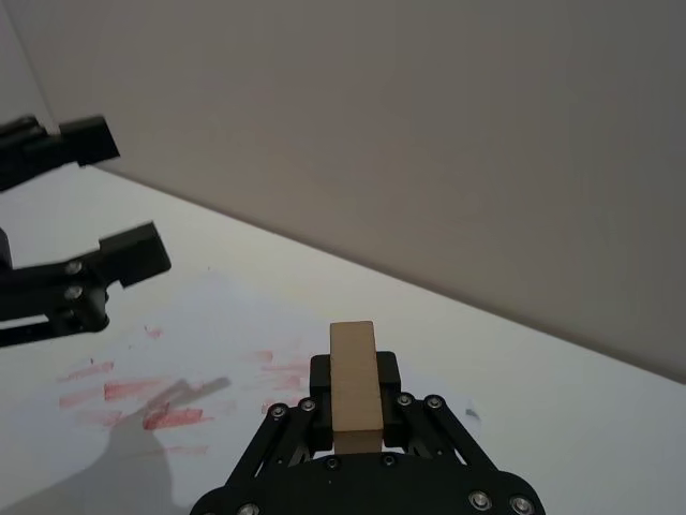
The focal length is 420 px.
1. is point (155,460) nearer to camera compared to point (106,332)
(yes/no)
Yes.
2. Looking at this photo, what's the depth of point (557,254)?
About 31.7 cm.
3. How far from the camera would you say point (288,465) is?
About 11.8 cm.
